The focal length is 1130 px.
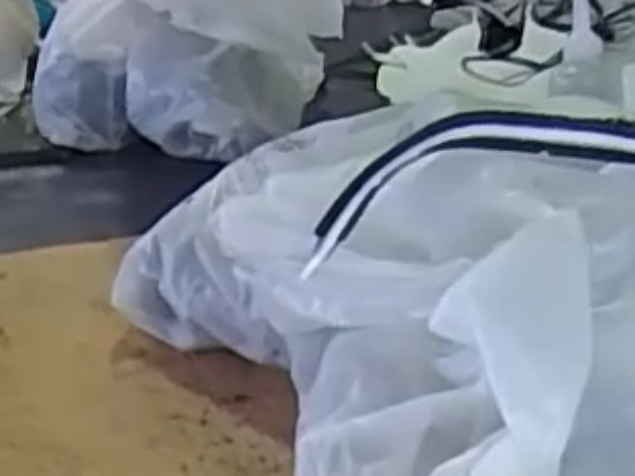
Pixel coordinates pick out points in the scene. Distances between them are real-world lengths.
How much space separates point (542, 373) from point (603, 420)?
48mm

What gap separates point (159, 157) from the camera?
103.2 cm

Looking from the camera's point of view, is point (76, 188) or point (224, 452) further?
point (76, 188)

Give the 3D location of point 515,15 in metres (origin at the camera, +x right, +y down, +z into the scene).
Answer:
(0.232, -0.263, 1.363)

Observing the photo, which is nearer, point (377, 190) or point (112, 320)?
point (377, 190)

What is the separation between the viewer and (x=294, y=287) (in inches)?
20.25

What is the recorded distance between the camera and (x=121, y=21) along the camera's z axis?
1.02m

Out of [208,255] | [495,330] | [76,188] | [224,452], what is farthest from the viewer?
[76,188]

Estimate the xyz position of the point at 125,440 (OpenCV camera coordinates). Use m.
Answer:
(-0.104, 0.109, 0.609)

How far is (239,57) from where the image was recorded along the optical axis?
3.347ft

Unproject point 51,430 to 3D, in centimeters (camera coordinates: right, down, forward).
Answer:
(-14.3, 10.4, 60.7)

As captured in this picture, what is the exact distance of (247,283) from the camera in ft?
2.16

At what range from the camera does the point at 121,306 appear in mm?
718

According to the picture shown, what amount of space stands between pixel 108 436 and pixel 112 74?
49.7 cm

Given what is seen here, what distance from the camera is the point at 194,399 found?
0.65 m

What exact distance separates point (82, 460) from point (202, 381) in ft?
0.35

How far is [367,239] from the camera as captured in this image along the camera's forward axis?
1.635 ft

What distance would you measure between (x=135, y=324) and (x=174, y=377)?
60 millimetres

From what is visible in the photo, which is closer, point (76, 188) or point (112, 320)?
point (112, 320)

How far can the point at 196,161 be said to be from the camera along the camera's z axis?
1.01 m

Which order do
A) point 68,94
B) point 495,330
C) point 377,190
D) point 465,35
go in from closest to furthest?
point 495,330, point 377,190, point 68,94, point 465,35

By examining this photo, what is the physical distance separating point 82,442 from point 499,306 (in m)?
0.28

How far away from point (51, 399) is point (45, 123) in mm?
479
